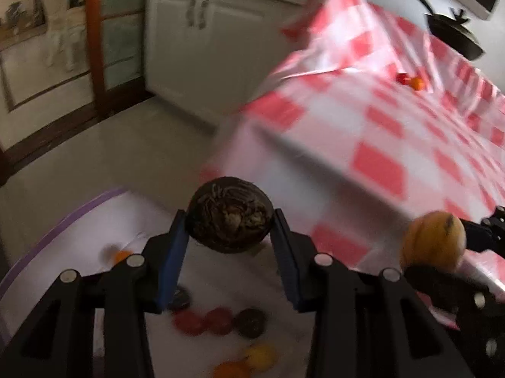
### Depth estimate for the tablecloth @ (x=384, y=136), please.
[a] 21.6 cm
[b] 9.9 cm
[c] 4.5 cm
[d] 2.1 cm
[a] 21.6 cm

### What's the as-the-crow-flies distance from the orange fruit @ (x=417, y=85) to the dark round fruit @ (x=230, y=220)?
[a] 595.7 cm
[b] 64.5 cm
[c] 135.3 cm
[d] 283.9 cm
[b] 64.5 cm

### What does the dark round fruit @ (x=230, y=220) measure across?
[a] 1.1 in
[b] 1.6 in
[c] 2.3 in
[b] 1.6 in

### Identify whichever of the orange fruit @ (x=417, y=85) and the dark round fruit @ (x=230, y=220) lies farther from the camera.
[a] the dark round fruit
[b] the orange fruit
[b] the orange fruit

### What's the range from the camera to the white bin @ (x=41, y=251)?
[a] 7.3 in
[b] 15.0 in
[a] 7.3 in

